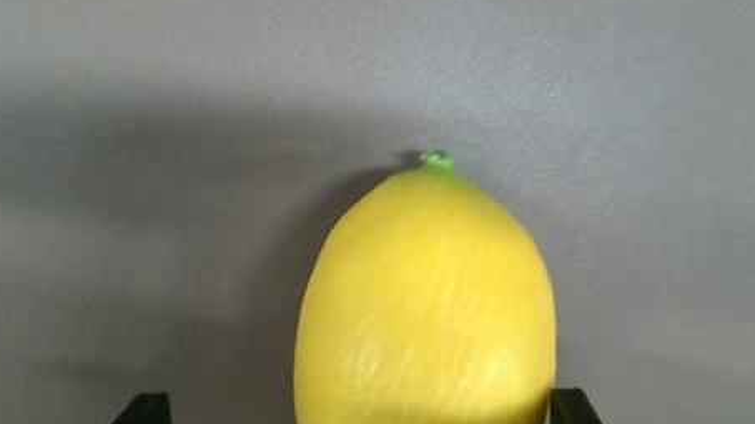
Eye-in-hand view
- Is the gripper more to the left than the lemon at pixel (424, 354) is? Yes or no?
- yes
